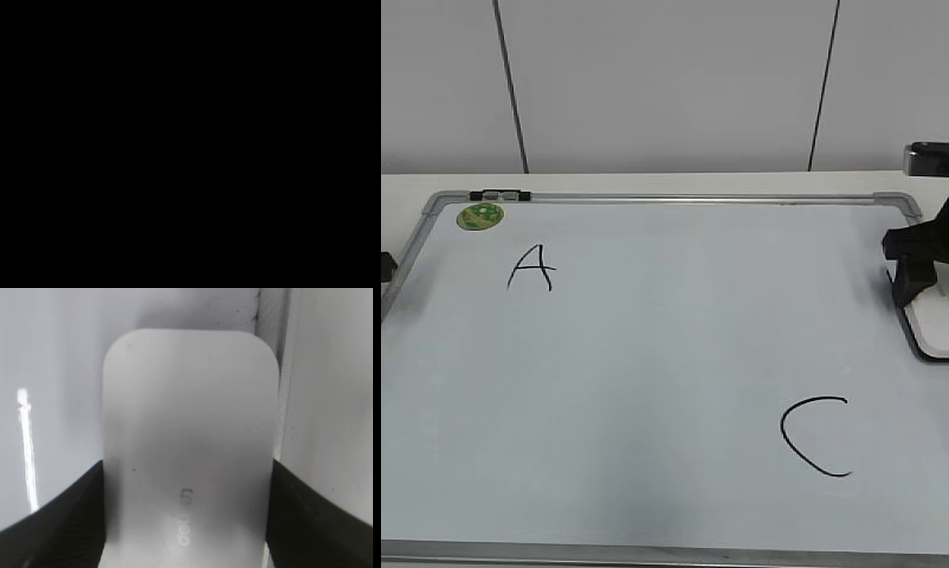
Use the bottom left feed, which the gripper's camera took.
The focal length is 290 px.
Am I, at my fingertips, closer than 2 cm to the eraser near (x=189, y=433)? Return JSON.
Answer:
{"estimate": false}
